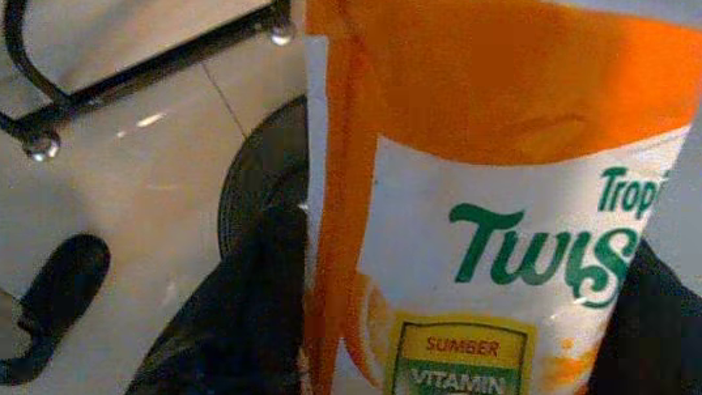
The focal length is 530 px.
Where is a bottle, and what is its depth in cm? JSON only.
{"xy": [459, 340], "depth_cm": 6.1}
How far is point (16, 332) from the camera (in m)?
0.56
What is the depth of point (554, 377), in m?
0.06
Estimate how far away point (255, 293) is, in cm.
6.6
